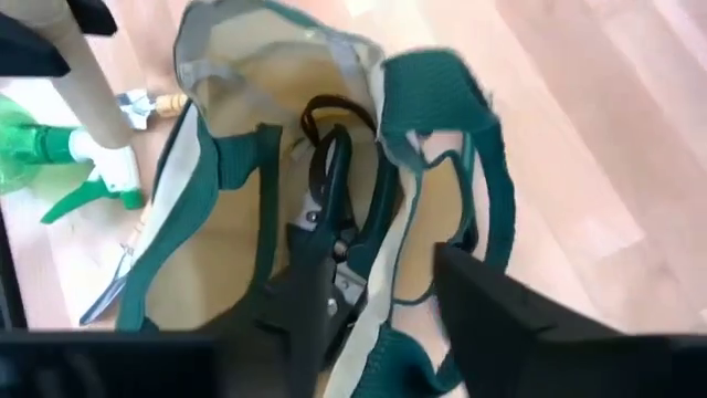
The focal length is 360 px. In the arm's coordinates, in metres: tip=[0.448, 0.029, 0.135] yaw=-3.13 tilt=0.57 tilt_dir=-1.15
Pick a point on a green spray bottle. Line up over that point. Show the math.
Green spray bottle: pixel (38, 144)
Where the gripper would land: (419, 256)
Offset right in the picture ≈ -0.299 m
Offset up in the picture ≈ 0.087 m
Picture right, in the arm's axes = (cos(yaw), sin(yaw)) = (cos(-3.13), sin(-3.13)) = (-1.000, -0.012)
Picture up, in the arm's axes = (-sin(yaw), cos(yaw)) = (0.012, -1.000)
Move = offset right × picture right + offset up × picture up = -0.299 × (-1.000, -0.012) + 0.087 × (0.012, -1.000) = (0.300, -0.083) m
New position = tip + move = (0.448, 0.029) + (0.300, -0.083) = (0.748, -0.054) m
Length of the move = √(0.300² + (-0.083)²) = 0.311 m
Lined up already (within 0.02 m)? 0.311 ≥ 0.02, so no
